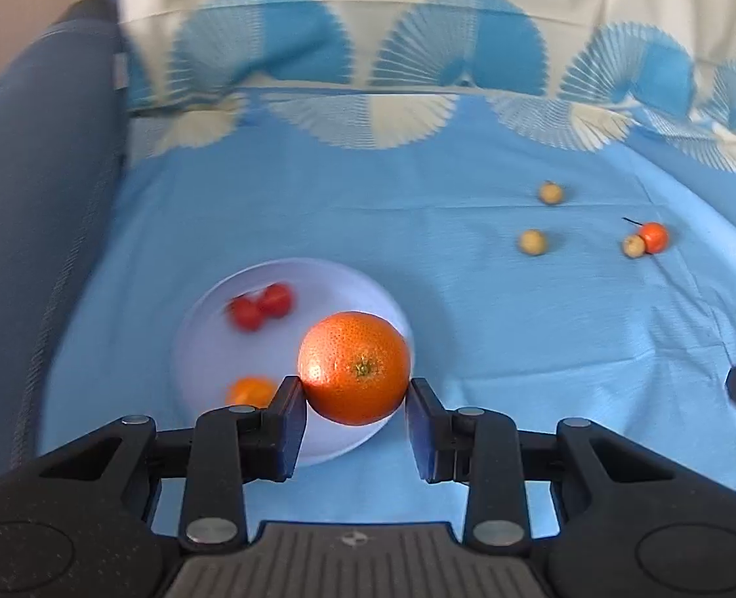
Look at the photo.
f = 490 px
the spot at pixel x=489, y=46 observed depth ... 24.4 in
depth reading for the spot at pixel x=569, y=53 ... 24.9 in
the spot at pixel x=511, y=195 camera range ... 21.8 in
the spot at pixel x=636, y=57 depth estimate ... 24.6 in
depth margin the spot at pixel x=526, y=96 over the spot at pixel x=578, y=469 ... 23.4 in
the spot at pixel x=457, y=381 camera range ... 16.0 in
